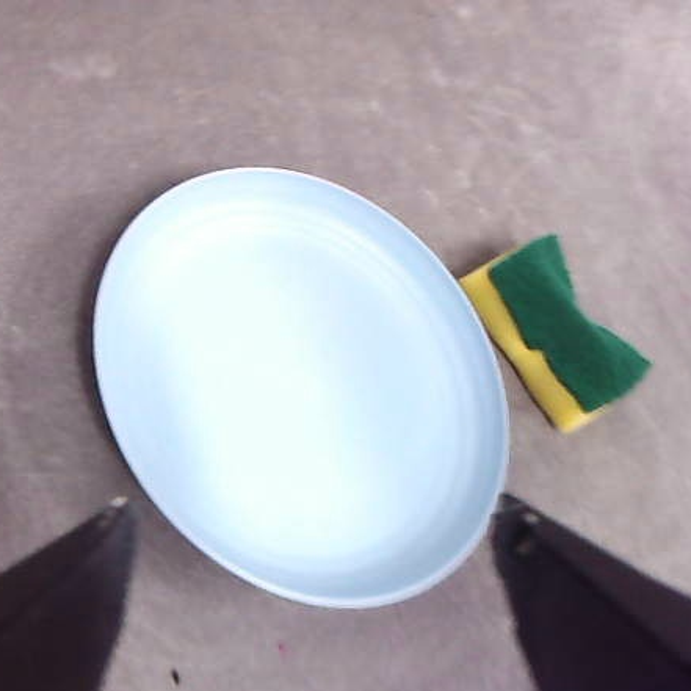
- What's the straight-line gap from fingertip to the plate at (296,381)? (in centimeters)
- 19.6 cm
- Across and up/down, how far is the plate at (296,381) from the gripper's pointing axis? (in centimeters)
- left: 0.9 cm, down: 4.5 cm
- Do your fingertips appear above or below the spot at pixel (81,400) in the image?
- below
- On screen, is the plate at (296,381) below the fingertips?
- no
